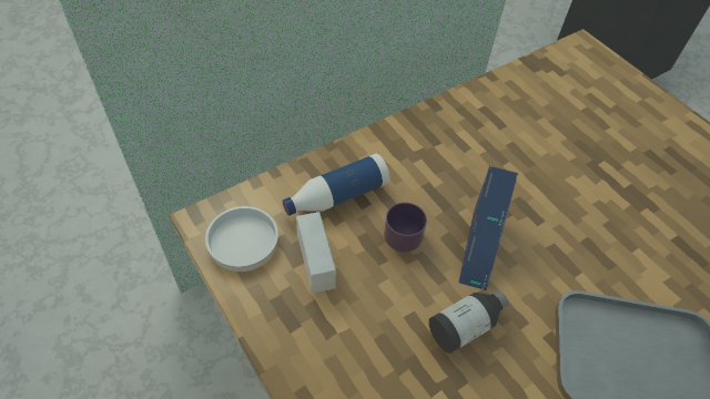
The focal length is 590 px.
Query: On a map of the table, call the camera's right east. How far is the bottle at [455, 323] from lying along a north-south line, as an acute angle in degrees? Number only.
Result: 55
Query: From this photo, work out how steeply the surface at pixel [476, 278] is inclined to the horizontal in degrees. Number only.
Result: 39
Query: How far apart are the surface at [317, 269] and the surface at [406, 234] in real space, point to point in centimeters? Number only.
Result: 18.9
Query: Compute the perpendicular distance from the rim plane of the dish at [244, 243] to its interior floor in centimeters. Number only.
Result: 1.9
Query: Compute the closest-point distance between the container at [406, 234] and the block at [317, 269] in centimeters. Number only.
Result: 10.5
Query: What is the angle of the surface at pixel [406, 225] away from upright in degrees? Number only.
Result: 89
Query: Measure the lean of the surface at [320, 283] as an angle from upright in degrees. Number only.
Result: 0
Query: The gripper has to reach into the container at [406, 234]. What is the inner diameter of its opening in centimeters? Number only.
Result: 6.5
